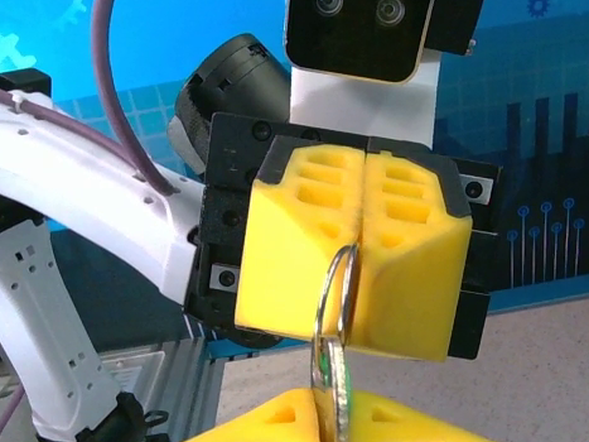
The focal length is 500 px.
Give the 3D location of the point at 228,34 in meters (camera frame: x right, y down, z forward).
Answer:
(-0.084, -0.242, 0.653)

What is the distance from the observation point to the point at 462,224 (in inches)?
4.15

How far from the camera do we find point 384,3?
142 mm

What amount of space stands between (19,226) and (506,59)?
0.620 meters

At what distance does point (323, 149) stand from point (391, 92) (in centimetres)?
5.0

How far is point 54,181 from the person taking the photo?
316 millimetres

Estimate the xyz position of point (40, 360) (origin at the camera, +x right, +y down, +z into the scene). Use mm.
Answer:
(-209, 116, 418)

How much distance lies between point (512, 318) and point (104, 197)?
62.0cm

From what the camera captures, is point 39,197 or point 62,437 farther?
point 62,437

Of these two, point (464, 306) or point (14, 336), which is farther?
point (14, 336)

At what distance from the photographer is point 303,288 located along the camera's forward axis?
0.310ft

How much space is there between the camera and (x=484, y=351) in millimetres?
661

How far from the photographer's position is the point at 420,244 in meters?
0.096

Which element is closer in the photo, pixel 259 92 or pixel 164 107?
pixel 259 92

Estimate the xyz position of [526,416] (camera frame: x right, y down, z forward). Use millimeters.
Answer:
(268, 225, 545)

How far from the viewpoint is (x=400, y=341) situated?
0.310 feet

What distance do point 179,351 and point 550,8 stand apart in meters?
0.740

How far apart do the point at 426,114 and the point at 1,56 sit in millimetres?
672

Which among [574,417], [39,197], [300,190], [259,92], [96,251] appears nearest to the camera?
[300,190]

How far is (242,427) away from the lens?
0.076m

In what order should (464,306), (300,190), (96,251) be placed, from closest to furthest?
(300,190), (464,306), (96,251)

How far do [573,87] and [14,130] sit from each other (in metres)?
0.695

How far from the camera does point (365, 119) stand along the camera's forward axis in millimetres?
173
